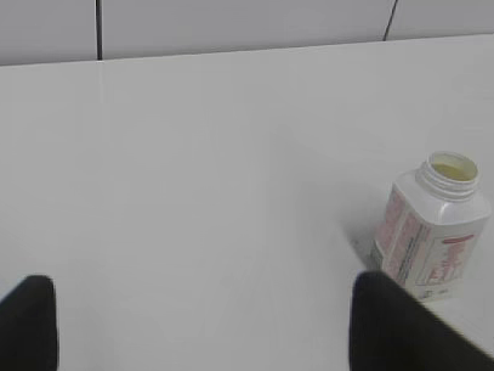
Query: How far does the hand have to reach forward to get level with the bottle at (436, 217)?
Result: 0.26 metres forward.
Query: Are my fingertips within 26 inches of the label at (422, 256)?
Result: Yep
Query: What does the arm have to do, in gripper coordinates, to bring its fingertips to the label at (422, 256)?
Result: The TCP reaches the label at (422, 256) after a tool-frame translation of 0.16 metres to the right, 0.15 metres down and 0.26 metres forward.
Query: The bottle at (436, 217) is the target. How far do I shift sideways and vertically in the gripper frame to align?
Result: You'd move 0.16 metres to the right and 0.11 metres down.
